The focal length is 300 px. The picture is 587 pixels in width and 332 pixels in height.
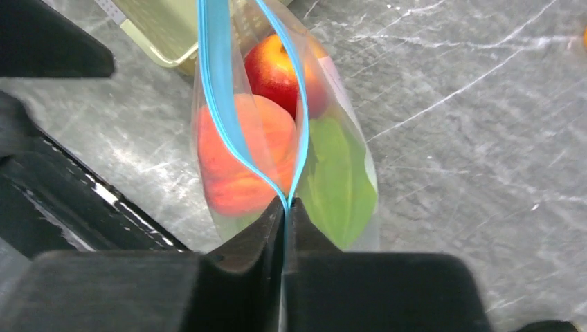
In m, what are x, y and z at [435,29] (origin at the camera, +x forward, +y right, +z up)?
(0.341, 0.156, 0.155)

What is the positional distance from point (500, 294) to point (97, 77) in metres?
0.42

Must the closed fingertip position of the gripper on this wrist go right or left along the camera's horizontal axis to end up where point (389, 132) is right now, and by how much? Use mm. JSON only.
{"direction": "right", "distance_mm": 108}

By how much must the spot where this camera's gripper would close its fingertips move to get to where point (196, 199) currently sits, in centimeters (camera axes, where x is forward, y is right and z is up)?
(19.4, -11.2, -2.1)

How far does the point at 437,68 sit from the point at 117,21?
0.33 metres

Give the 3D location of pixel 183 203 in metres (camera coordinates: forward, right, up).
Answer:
(0.344, -0.132, -0.045)

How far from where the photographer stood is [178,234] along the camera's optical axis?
344 millimetres

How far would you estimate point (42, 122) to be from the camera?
0.35 m

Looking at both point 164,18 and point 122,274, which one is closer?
point 122,274

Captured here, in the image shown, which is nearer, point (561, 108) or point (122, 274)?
point (122, 274)

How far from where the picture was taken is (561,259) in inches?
13.00

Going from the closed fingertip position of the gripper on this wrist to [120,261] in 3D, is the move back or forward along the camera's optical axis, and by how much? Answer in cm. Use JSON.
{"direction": "back", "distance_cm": 11.7}

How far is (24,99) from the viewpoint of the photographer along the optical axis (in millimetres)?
352

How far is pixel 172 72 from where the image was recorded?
348 mm

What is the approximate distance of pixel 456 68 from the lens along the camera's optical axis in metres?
0.34

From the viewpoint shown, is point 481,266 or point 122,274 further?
point 481,266

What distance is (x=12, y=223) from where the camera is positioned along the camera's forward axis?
1.129 feet

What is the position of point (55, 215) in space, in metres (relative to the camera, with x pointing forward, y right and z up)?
(0.344, -0.282, -0.059)

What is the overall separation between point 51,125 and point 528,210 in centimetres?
55.8

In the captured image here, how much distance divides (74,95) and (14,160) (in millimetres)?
102

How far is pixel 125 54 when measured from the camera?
350mm

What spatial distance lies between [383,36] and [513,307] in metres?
0.34

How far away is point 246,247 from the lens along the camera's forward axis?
0.08 m

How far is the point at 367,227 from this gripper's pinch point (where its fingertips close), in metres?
0.21

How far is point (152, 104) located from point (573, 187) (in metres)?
0.49
